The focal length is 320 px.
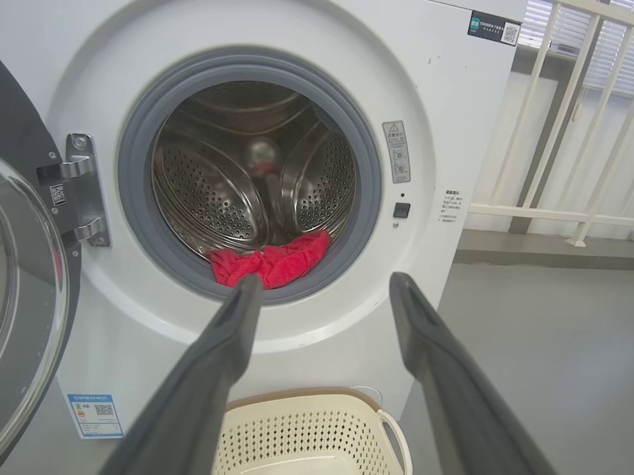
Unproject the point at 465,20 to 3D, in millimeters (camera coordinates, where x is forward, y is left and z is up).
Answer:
(367, -172, 250)

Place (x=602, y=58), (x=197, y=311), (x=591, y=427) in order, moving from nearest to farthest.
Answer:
(x=197, y=311) < (x=591, y=427) < (x=602, y=58)

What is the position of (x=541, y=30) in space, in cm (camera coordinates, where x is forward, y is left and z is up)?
(128.1, -92.2, 85.5)

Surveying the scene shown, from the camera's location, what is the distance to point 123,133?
0.387 meters

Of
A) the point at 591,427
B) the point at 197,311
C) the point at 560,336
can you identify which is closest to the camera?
the point at 197,311

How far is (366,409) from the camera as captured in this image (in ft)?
1.760

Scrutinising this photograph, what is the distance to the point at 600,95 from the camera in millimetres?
1426

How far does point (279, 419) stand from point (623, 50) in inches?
75.62

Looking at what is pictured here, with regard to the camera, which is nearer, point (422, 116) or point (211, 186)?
point (422, 116)

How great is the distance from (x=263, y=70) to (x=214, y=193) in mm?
472

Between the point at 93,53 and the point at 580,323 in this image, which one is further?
the point at 580,323

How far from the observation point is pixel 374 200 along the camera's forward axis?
17.93 inches

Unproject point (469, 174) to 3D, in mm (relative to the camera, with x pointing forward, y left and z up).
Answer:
(440, -211, 87)

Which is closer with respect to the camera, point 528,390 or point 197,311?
point 197,311

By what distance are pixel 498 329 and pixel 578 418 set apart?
34.1 cm

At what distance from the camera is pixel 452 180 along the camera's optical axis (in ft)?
1.443

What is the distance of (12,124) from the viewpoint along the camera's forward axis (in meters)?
0.284

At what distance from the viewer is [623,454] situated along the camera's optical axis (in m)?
0.623

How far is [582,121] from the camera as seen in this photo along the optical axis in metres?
1.485

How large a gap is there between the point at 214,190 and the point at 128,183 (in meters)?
0.397

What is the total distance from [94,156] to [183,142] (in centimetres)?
38.5

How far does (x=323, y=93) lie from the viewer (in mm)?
392

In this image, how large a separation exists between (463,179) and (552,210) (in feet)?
5.334
